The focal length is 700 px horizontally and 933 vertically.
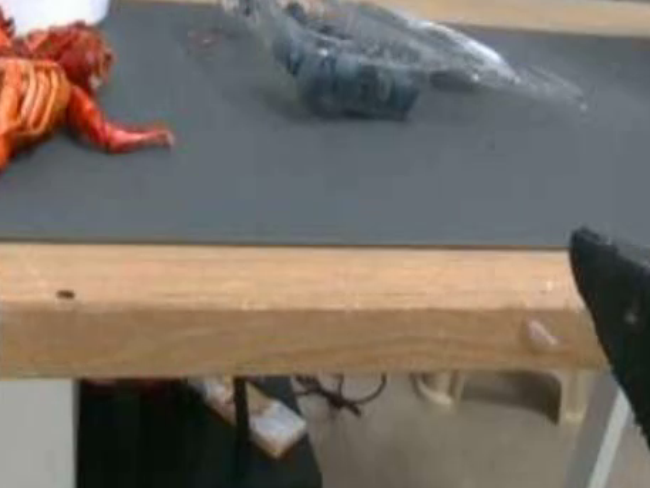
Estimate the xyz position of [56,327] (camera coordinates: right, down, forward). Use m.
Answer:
(-0.087, 0.021, 0.215)

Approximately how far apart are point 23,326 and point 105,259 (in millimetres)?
37

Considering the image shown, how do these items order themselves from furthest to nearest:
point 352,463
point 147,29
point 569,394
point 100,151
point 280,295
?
point 569,394 > point 352,463 > point 147,29 > point 100,151 > point 280,295

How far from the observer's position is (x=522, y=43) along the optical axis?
25.74 inches

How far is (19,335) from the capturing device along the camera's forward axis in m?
0.21

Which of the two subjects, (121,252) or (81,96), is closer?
(121,252)

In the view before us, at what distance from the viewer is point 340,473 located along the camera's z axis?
4.600 feet

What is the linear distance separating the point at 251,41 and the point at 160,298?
322mm

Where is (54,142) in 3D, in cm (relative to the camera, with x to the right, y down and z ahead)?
(-12.6, -3.5, 30.7)

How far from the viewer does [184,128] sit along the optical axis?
13.74 inches

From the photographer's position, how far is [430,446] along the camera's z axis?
1516 millimetres

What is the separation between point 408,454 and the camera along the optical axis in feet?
4.85

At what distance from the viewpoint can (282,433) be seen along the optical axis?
1293mm

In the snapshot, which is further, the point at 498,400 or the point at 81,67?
the point at 498,400

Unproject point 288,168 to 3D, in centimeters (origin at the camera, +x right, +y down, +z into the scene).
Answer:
(-1.8, -2.7, 32.7)

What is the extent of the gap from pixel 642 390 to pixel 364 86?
301 mm

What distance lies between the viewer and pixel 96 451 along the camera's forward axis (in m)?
1.19

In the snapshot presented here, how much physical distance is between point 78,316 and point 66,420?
854mm

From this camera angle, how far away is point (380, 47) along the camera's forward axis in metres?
0.42

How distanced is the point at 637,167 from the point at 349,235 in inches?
7.95

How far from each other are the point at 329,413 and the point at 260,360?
132.0 cm

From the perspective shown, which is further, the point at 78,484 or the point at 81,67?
the point at 78,484

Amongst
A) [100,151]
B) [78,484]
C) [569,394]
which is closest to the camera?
[100,151]
